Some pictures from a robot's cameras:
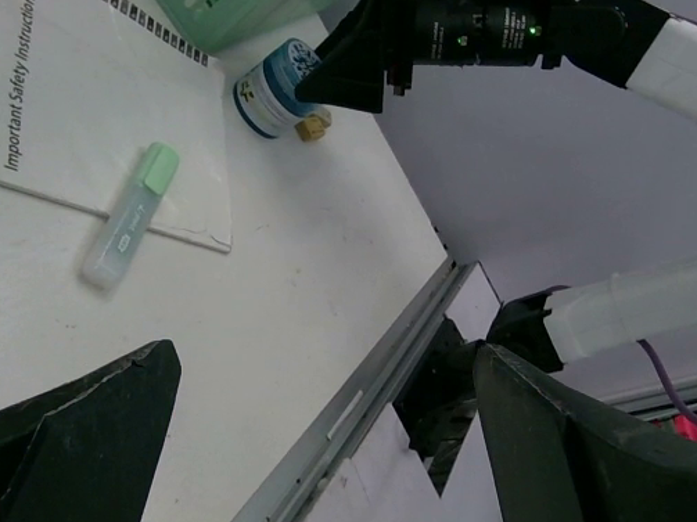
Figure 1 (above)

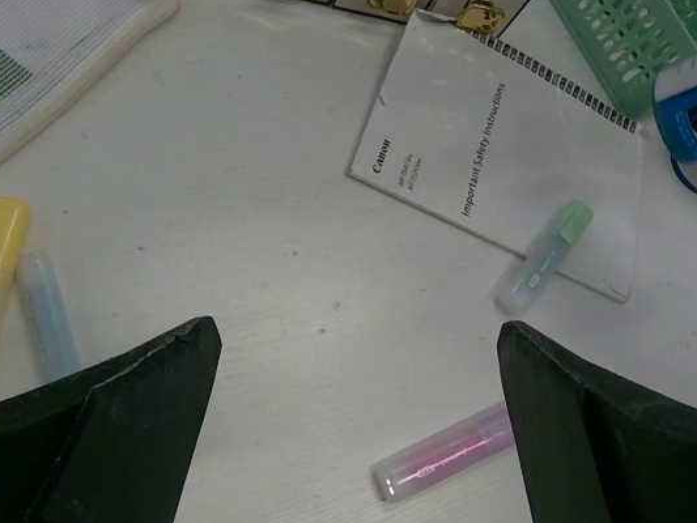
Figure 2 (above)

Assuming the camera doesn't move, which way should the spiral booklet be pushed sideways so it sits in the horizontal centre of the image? left
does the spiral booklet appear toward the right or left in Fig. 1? left
